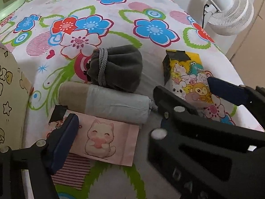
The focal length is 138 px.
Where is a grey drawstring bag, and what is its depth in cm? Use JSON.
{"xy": [117, 68], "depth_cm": 12.6}
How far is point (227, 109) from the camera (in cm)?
13.6
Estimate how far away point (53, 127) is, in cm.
11.7
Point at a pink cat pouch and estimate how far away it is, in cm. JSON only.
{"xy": [104, 142], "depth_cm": 11.2}
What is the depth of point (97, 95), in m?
0.13
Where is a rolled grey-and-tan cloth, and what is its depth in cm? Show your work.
Location: (104, 102)
Endpoints: (100, 117), (107, 88)
Span in the image = sqrt((107 - 100)**2 + (117 - 88)**2) = 30 px
Actual span ~ 2.8 cm
Distance = focal length * actual span / span in the image = 138 * 2.8 / 30 = 12.9 cm
